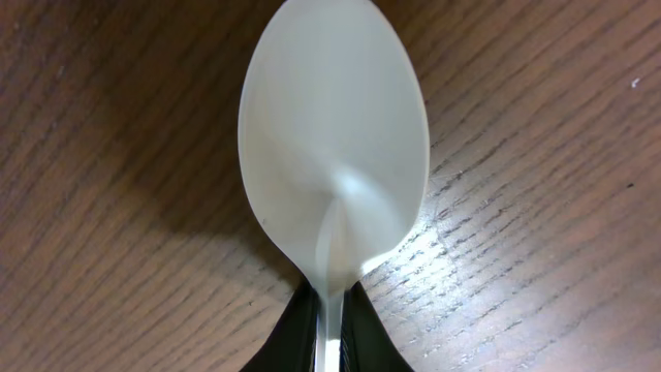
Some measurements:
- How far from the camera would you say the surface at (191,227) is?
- Depth: 8.4 cm.
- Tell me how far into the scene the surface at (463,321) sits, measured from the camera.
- 9.9 cm.
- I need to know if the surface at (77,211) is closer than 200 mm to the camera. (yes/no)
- yes
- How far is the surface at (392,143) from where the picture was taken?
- It's about 7.3 cm away.
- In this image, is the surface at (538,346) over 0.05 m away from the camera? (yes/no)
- yes
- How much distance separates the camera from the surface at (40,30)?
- That's 6.3 cm.
